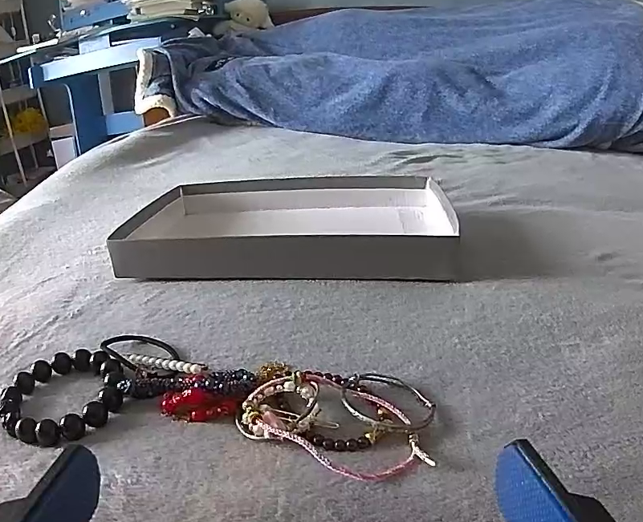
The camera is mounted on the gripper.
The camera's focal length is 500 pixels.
- How much further away from here is point (453, 65) than point (604, 377)? I need it in centimeters. Number only.
= 81.2
- How much further away from here is point (18, 93) than point (387, 131)? I need it in centimeters. Number only.
= 88.0
- Please tell me the depth of point (341, 141) as seen from the camera. I need it in centimeters. Number only.
= 102.1
- If you stretched a string from point (453, 65) straight to point (292, 96), how long would it be? I need it in centimeters. Number only.
= 39.0
- How far does point (292, 96) lie from the point of view of this shot? I need it in centimeters. Number only.
= 114.7
- What's the camera depth reading for point (119, 103)? I need it in centimeters. Number only.
= 210.0
